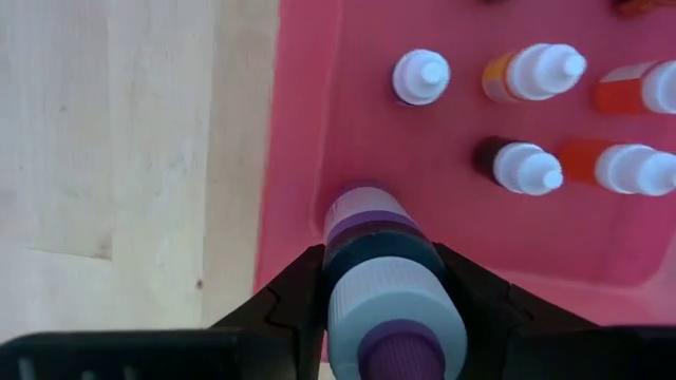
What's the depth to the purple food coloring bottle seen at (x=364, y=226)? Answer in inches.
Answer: approximately 3.4 inches
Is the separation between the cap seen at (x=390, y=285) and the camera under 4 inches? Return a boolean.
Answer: true
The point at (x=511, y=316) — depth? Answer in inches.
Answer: approximately 2.4 inches
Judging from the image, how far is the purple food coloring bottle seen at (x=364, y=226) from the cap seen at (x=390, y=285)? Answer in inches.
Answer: approximately 1.0 inches
